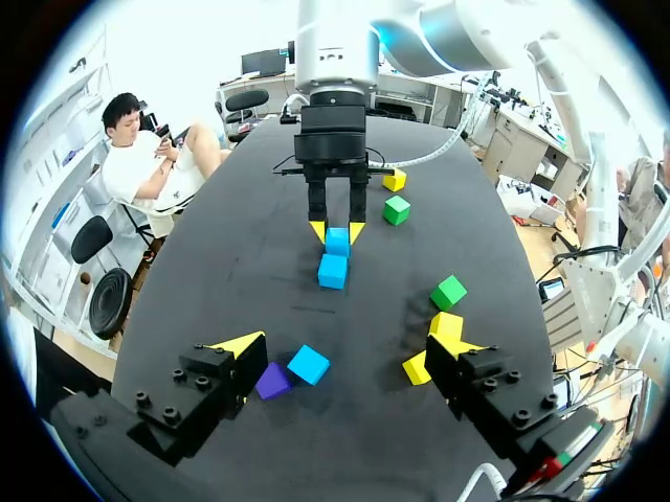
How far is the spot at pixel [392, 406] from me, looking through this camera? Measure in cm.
19.2 cm
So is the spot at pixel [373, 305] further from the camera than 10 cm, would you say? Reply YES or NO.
YES
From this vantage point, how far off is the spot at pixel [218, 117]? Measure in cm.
169.3 cm
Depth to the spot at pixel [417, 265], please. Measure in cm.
29.9 cm
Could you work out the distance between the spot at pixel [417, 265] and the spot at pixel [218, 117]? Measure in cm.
247.9 cm
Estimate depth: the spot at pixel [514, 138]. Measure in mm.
1214 mm
